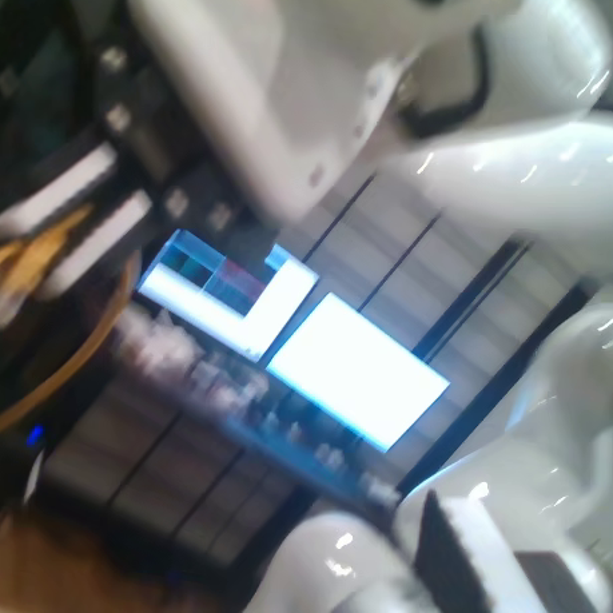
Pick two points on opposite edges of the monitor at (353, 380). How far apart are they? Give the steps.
Real size ≈ 29.4 cm
Edges: (329, 413), (387, 335)
Size in the image = √((387 − 329)² + (413 − 335)²) = 97 px
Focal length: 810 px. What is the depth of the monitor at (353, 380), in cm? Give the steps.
Distance = focal length × real size / size in the image = 810 × 29.4 / 97 = 245.5 cm
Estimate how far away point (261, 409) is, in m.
2.301
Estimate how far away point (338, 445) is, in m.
2.489
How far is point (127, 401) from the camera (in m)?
2.514
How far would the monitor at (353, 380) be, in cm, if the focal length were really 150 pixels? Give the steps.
Distance = focal length × real size / size in the image = 150 × 29.4 / 97 = 45.5 cm
